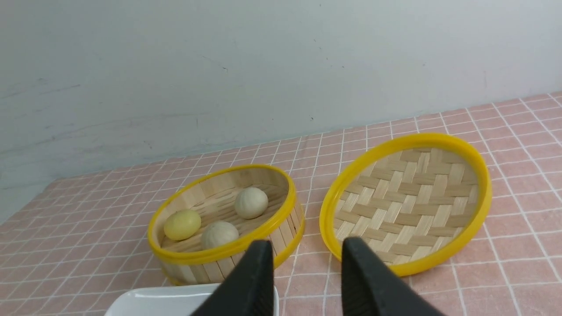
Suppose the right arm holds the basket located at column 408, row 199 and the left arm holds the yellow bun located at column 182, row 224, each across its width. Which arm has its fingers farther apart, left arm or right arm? Right arm.
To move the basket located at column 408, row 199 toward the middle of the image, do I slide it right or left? Left.
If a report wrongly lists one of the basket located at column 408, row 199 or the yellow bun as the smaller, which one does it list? The basket.
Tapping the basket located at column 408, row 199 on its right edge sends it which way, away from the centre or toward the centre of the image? Toward the centre.
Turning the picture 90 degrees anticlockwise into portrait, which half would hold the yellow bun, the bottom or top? Bottom.
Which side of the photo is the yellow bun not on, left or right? Right.
